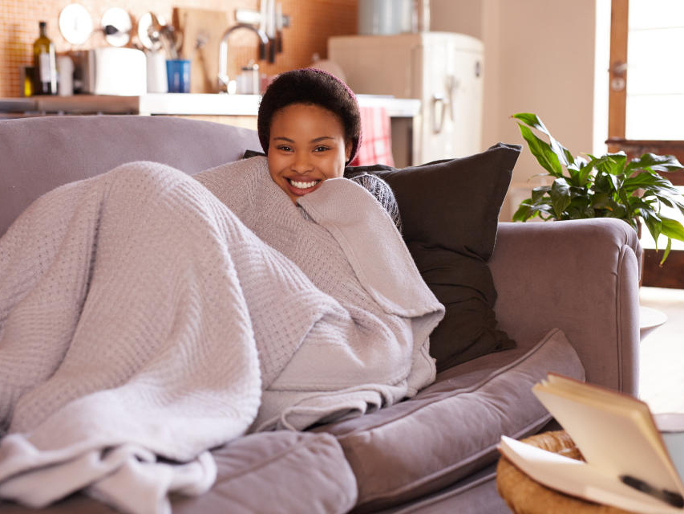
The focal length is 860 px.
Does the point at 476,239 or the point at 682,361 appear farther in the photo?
the point at 682,361

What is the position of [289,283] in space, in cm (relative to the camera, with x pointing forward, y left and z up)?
(140, 8, -4)

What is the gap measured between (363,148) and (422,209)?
2.11 m

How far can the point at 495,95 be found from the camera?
524 cm

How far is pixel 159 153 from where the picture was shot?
1814 mm

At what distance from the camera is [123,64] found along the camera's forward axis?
3.50 meters

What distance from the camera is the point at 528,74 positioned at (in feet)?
16.8

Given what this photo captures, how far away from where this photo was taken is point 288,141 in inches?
73.4

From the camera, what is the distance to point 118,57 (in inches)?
137

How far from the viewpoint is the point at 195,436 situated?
104cm

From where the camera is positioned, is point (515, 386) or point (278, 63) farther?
point (278, 63)

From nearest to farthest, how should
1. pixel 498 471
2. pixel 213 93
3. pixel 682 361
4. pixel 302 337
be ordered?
pixel 498 471 < pixel 302 337 < pixel 682 361 < pixel 213 93

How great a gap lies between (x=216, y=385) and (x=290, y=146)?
815 millimetres

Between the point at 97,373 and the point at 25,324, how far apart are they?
16cm

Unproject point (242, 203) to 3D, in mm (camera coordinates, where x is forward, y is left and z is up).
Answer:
(1785, 207, 111)

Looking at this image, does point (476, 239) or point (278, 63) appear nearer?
point (476, 239)

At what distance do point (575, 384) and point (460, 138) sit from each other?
154 inches

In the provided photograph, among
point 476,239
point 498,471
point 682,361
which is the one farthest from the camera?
point 682,361

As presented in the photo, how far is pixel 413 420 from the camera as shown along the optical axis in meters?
1.33

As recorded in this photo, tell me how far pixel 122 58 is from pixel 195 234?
2.43 m

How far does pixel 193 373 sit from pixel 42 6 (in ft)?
9.15

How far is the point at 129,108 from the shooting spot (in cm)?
314

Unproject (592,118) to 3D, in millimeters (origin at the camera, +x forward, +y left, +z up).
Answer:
(4872, -1422, 784)
